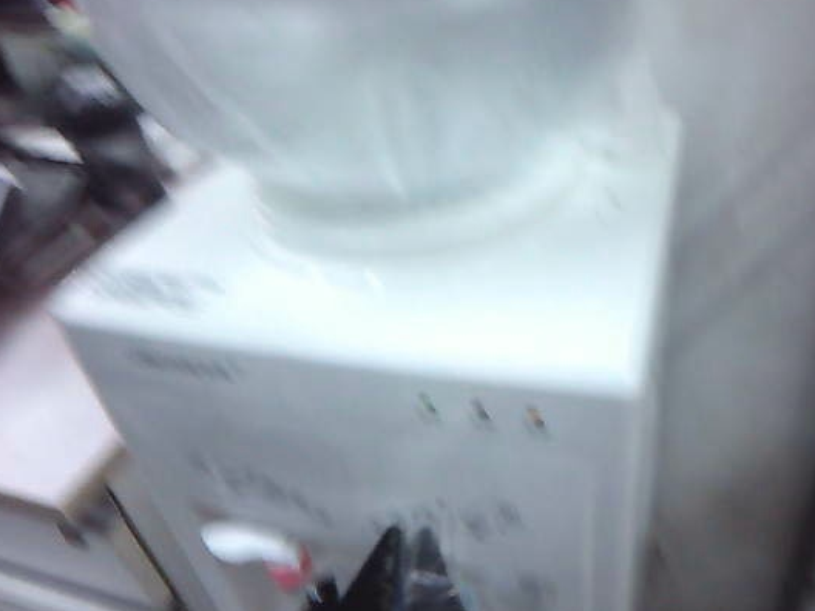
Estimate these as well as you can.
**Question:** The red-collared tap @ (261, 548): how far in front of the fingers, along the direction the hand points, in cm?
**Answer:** ~19.9 cm

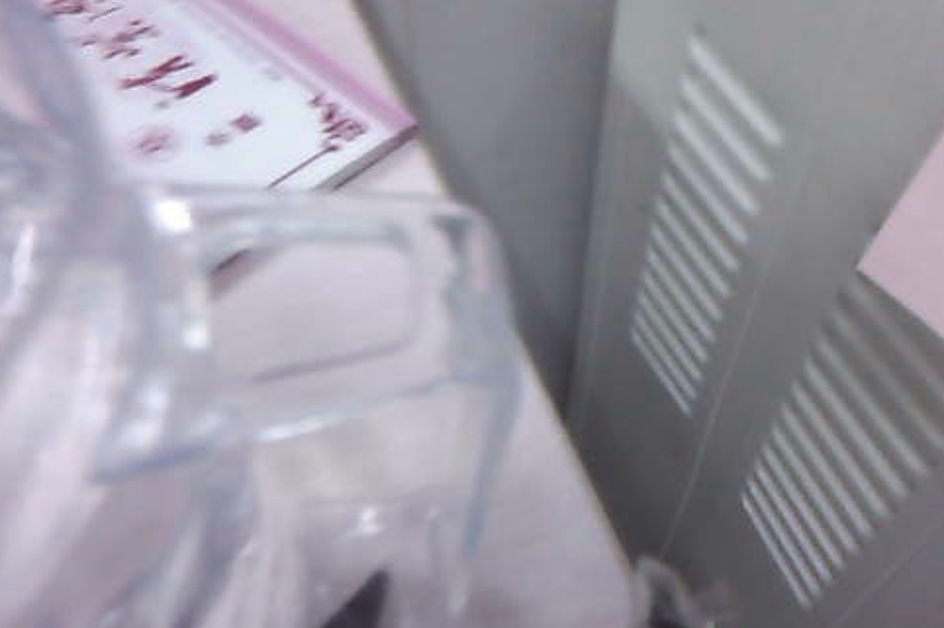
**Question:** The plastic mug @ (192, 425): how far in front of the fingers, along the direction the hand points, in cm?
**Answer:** ~5.5 cm

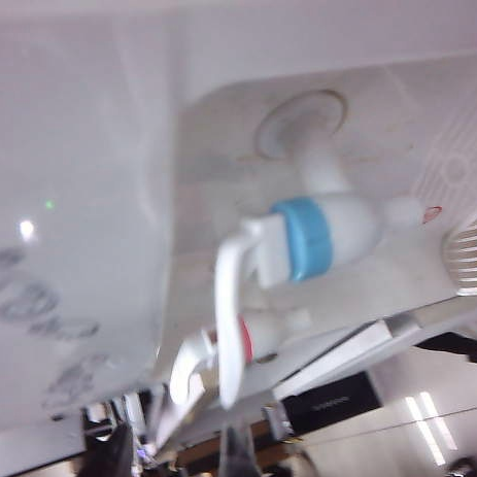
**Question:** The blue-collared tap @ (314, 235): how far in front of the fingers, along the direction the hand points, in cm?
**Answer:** ~5.1 cm

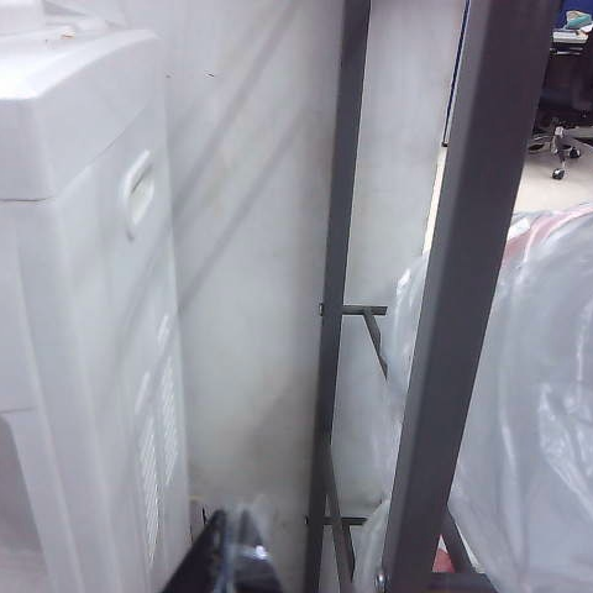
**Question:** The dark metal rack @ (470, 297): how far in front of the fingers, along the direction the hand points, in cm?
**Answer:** ~10.6 cm

